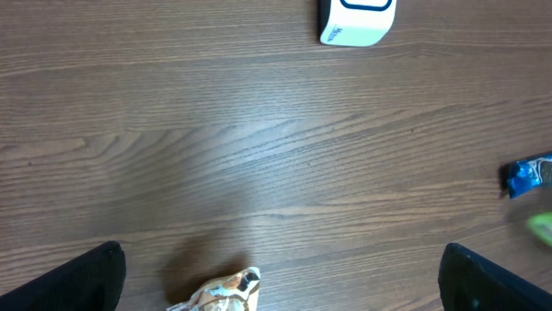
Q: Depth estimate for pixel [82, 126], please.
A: approx. 37cm
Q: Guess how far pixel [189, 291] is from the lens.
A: approx. 39cm
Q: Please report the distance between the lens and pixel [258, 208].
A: approx. 41cm
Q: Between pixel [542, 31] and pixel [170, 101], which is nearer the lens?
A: pixel [170, 101]
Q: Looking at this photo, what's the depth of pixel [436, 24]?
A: approx. 47cm
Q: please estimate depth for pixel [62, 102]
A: approx. 37cm
